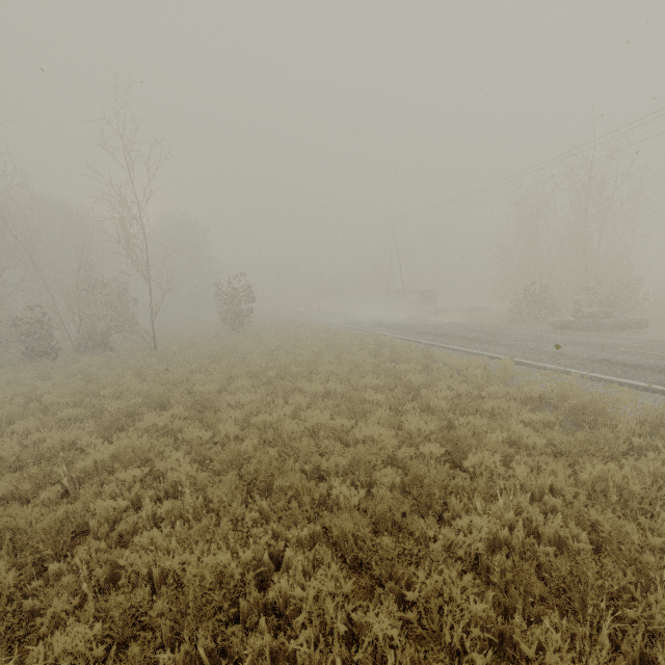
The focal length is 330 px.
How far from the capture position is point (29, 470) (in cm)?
608

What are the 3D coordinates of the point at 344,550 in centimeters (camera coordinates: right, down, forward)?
(14, 260, 397)

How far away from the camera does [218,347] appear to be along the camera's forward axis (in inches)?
767

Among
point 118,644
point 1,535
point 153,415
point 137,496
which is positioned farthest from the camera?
point 153,415

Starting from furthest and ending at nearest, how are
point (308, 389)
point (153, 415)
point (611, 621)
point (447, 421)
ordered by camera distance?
point (308, 389) → point (153, 415) → point (447, 421) → point (611, 621)

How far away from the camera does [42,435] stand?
738 cm

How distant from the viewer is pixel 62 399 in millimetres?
10328

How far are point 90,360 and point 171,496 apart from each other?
15.7m

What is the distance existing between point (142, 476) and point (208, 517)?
204 centimetres

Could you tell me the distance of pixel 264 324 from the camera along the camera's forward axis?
31.4 m

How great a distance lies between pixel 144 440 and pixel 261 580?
4.12 metres

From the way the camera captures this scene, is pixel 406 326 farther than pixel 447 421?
Yes

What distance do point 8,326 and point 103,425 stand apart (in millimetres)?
21041

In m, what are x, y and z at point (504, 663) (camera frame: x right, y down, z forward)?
(1.45, 2.79, 2.80)

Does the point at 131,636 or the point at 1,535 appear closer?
the point at 131,636

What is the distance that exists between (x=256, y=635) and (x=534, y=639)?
236cm

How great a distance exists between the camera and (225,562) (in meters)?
3.41

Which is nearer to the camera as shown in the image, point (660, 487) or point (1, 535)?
point (1, 535)

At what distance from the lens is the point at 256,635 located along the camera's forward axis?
2896mm

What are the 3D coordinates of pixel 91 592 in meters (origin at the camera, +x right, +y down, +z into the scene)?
(-2.58, 2.80, 3.57)
